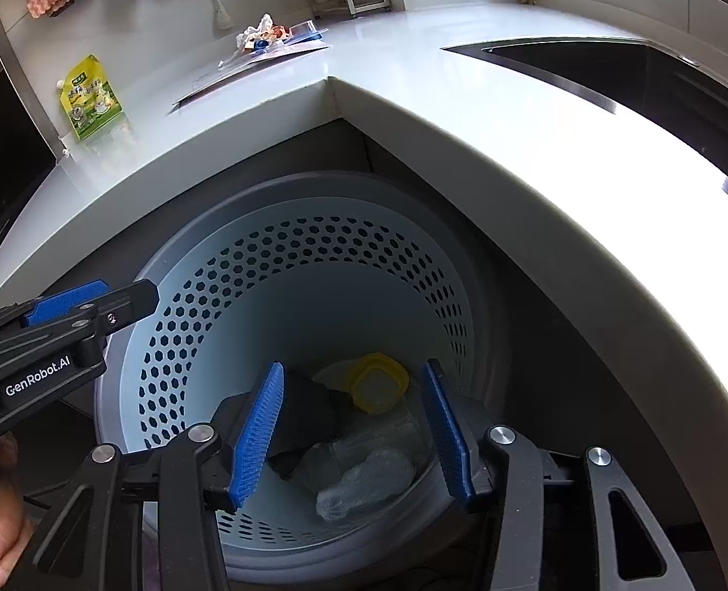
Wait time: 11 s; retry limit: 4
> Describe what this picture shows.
A black gripper with blue pads is held over a round laundry-style basket with a few items inside, beneath the corner of a white countertop.
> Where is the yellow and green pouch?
It is on the white countertop, at the upper left.
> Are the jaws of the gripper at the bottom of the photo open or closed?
Open
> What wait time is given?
11 s
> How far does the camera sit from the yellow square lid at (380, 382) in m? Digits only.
0.395
